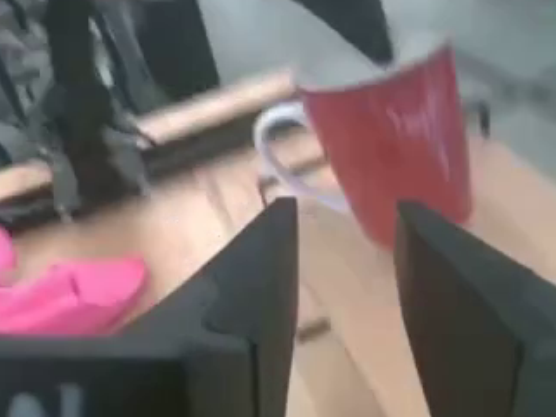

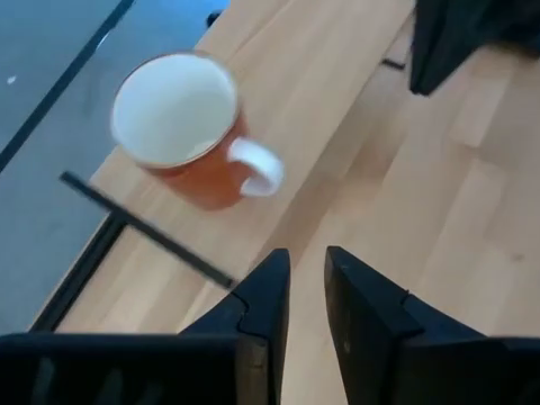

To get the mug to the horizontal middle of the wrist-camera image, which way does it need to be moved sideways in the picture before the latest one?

left

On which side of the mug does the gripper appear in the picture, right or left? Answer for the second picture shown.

right

